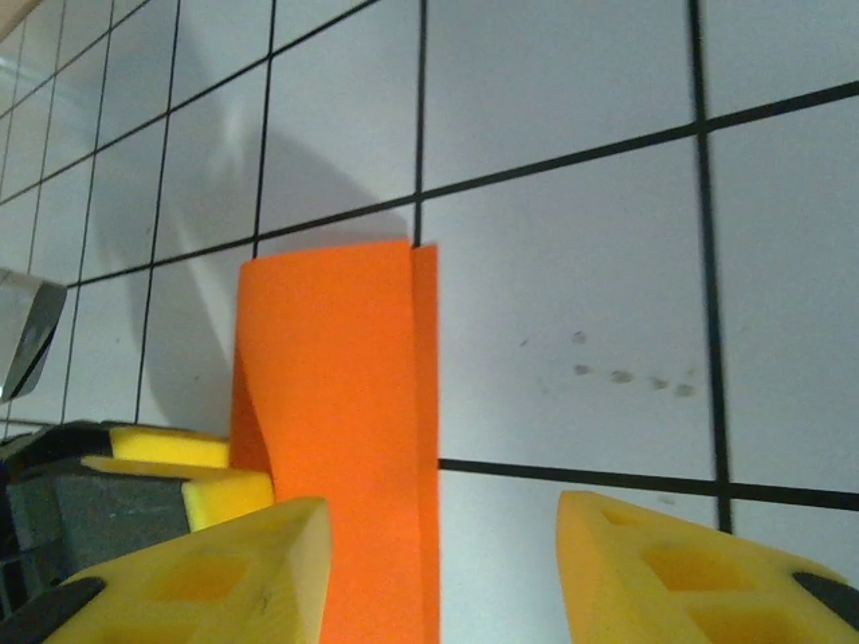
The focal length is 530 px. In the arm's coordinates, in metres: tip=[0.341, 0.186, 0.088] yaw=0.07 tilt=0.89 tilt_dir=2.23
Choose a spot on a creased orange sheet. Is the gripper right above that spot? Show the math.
Creased orange sheet: at (338, 322)
Going straight down, the gripper lands at: (590, 492)
Error right in the image ~ -0.091 m
Error up in the image ~ 0.064 m
Image right, in the arm's axes = (cos(yaw), sin(yaw)) = (cos(0.07), sin(0.07)) = (0.998, 0.070)
Image up, in the arm's axes = (-sin(yaw), cos(yaw)) = (-0.070, 0.998)
Move = error right * image right + error up * image up = -0.091 * (0.998, 0.070) + 0.064 * (-0.070, 0.998) = (-0.095, 0.058) m
New position = tip + move = (0.341, 0.186) + (-0.095, 0.058) = (0.246, 0.244) m
Length of the move = sqrt((-0.095)**2 + 0.058**2) = 0.111 m
Lined up (within 0.02 m)? 0.111 >= 0.02, so no
